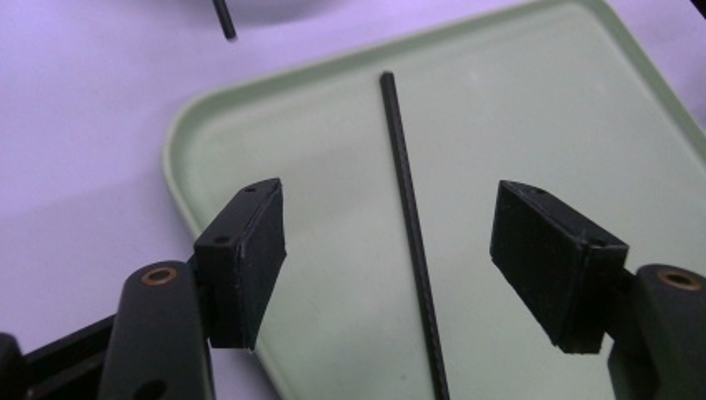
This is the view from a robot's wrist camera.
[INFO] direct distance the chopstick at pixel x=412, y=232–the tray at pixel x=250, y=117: 91 millimetres
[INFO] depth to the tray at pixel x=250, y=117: 160 millimetres
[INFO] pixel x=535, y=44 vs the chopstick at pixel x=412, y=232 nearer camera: The chopstick at pixel x=412, y=232
